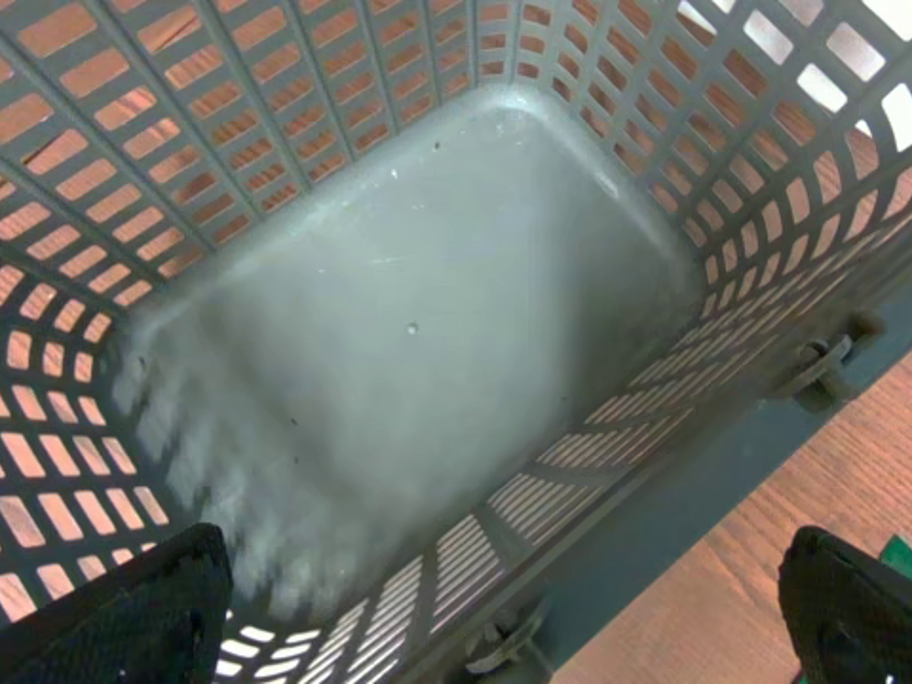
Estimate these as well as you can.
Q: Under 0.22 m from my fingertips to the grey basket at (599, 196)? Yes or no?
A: No.
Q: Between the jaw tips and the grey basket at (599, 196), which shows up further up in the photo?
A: The grey basket at (599, 196).
